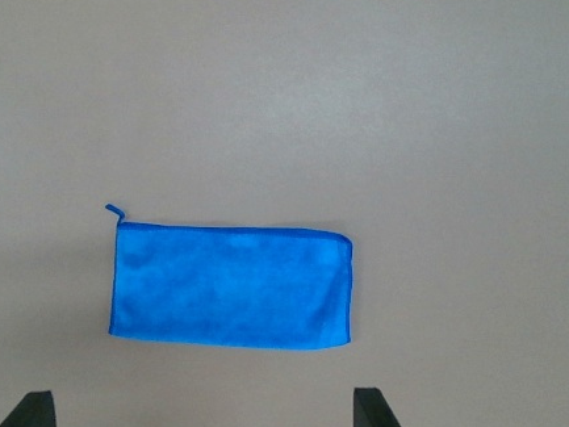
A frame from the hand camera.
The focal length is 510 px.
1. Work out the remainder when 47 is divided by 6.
The remainder is 5, because 6 times 7 is 42 and 47 minus 42 is 5.
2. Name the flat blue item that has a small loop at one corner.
A folded cloth
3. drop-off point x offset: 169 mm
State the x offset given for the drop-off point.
169 mm
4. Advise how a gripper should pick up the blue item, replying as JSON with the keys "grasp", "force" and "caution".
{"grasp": "pinch the fabric near a folded edge", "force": "gentle but firm", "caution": "hold all layers together so it doesn't unfold"}
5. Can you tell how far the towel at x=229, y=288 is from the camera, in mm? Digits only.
628
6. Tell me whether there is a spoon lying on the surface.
No, there isn't.
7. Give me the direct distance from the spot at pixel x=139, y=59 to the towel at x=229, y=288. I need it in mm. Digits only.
296
